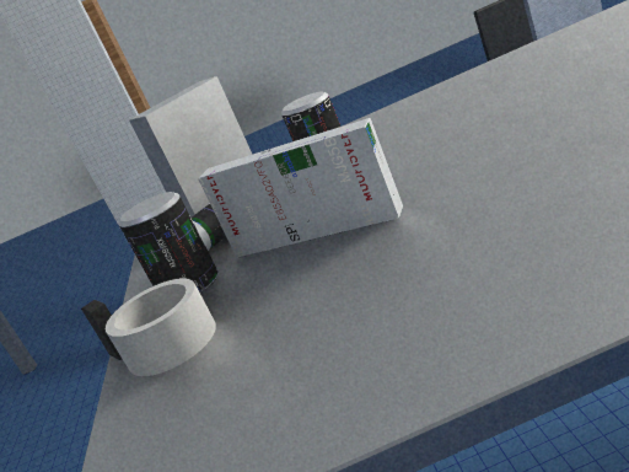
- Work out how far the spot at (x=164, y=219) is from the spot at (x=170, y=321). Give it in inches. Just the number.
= 5.7
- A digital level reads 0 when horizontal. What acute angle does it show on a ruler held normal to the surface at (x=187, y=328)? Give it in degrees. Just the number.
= 0
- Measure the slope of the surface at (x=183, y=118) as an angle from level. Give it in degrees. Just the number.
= 90
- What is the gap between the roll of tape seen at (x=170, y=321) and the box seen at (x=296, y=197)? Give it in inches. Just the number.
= 4.8
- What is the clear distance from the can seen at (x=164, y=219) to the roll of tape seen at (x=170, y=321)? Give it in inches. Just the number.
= 1.6
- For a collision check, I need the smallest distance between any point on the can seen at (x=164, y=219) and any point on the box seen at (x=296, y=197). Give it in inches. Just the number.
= 1.2
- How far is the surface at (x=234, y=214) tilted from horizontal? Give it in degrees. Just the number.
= 90
